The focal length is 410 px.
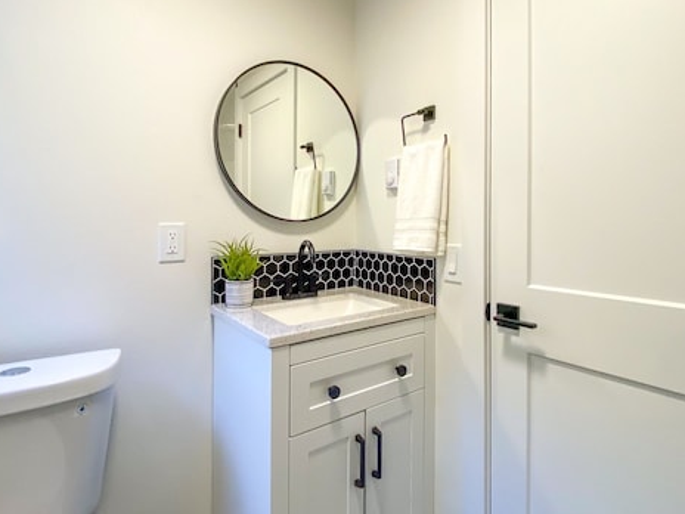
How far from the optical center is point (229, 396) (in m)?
1.36

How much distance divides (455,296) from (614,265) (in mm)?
505

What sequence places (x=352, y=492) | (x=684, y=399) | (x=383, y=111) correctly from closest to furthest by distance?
1. (x=684, y=399)
2. (x=352, y=492)
3. (x=383, y=111)

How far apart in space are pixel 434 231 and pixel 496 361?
462mm

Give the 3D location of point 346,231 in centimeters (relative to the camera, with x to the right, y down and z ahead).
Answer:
(2, -12, 185)

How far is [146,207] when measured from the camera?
4.51 ft

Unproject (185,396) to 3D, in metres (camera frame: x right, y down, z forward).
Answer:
(-0.54, 0.49, 1.45)

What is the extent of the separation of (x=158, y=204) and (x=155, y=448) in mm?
817

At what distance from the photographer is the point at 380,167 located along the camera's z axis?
1703 millimetres

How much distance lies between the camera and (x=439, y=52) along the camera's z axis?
1.43m

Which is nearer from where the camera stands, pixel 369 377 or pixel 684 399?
pixel 684 399

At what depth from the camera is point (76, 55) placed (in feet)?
4.12

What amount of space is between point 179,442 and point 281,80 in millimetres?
1396

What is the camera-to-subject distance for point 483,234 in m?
1.28

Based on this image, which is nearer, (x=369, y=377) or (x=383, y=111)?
(x=369, y=377)

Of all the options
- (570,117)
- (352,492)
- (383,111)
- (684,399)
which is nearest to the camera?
(684,399)

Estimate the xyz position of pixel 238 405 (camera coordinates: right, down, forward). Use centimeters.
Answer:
(-32, 47, 130)

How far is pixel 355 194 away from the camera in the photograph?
1845 millimetres

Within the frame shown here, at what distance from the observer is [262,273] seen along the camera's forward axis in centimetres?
161

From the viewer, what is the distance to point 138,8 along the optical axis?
1.34m

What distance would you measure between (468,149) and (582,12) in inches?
17.8

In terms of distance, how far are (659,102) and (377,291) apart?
114 centimetres

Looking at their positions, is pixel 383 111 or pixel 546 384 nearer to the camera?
pixel 546 384
